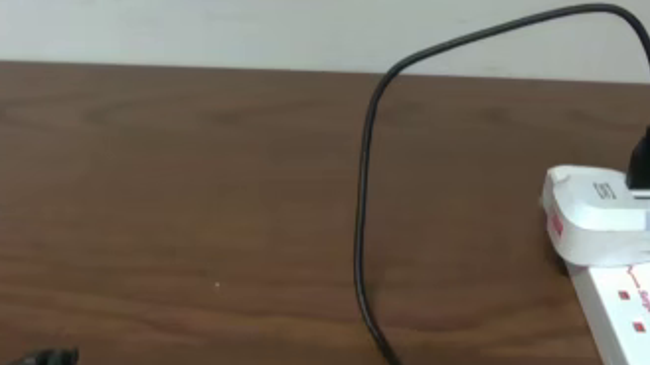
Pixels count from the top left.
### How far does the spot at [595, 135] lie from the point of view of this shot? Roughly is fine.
50 centimeters

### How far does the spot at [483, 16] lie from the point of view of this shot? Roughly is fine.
58 centimeters

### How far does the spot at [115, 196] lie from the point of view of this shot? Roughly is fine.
44 centimeters

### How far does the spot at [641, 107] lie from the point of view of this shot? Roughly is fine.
54 centimeters

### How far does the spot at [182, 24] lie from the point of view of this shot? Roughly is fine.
61 centimeters

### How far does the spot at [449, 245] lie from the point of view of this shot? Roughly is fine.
39 centimeters

